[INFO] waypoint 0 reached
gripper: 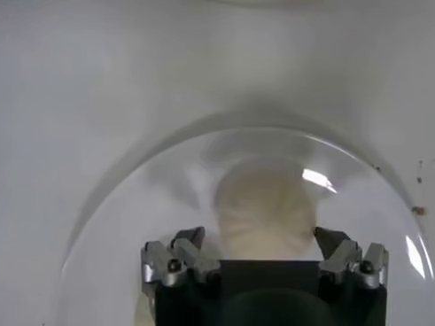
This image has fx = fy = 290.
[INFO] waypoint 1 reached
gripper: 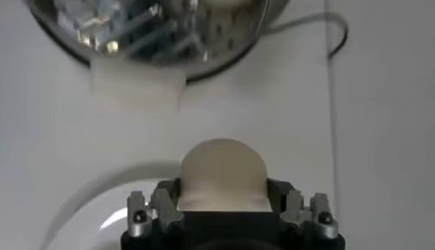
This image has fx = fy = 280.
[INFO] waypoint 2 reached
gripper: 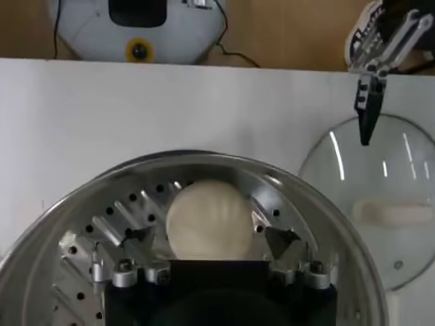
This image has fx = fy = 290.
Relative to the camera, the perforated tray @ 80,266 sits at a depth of 244 millimetres.
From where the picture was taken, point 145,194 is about 254 millimetres away.
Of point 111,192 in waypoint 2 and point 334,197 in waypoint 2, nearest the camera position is point 111,192 in waypoint 2.
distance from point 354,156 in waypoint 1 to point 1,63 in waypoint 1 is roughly 613 millimetres
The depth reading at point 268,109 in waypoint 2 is 435 millimetres.
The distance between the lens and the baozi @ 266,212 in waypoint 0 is 245 millimetres.
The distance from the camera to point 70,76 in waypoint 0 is 253 millimetres.
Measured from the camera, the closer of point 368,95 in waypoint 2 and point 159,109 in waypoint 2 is point 368,95 in waypoint 2.
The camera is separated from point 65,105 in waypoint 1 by 422 millimetres.
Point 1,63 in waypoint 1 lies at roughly 408 millimetres from the camera.
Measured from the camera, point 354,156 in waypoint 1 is 528 millimetres away.
